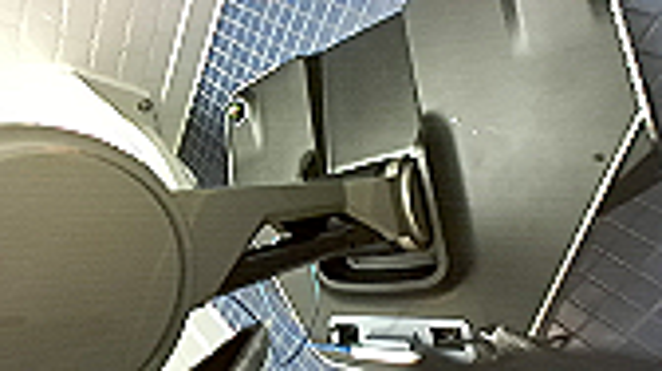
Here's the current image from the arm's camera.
Operator: how much deeper in the frame is the spot at pixel (222, 159) than the spot at pixel (396, 73)
Robot: Estimated 62.9 cm.
Operator: Is it the spot at pixel (313, 29) or the spot at pixel (415, 124) that's closer to the camera?
Robot: Going with the spot at pixel (415, 124).
Operator: What's the distance from my viewpoint to the spot at pixel (344, 155)?
Robot: I'd say 60.5 cm.
Operator: What is the distance between the spot at pixel (415, 124) and the spot at pixel (313, 29), measured point to point?
Robot: ~53.7 cm
